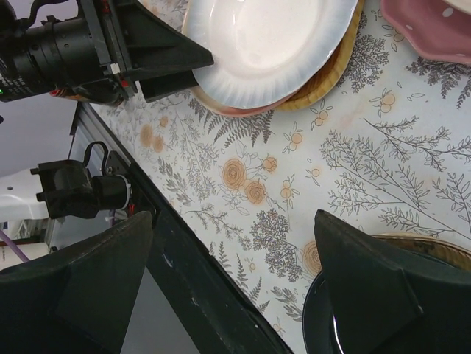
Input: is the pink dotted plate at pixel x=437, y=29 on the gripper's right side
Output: Yes
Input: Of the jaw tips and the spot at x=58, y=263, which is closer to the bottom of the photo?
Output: The spot at x=58, y=263
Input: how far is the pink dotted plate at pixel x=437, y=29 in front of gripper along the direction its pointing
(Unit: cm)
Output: 14.7 cm
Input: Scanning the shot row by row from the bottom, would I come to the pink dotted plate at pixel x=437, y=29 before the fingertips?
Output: No
